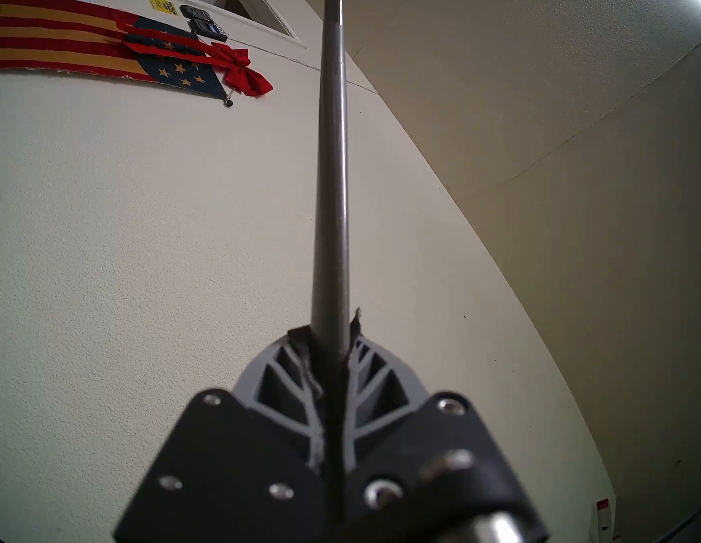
Of the surface at [529, 250] and the surface at [243, 61], the one nearer the lens is the surface at [243, 61].
Of the surface at [249, 101] and the surface at [140, 388], the one nearer the lens is the surface at [140, 388].
Of the surface at [618, 307] and the surface at [224, 60], the one nearer the lens is the surface at [224, 60].
The real-world distance between the surface at [529, 250] and the surface at [243, 61] is approximately 168.3 cm.
The direct distance between the surface at [140, 388] and the surface at [487, 203] works out to 187.6 cm.
The camera is separated from the surface at [487, 203] by 183.8 cm.
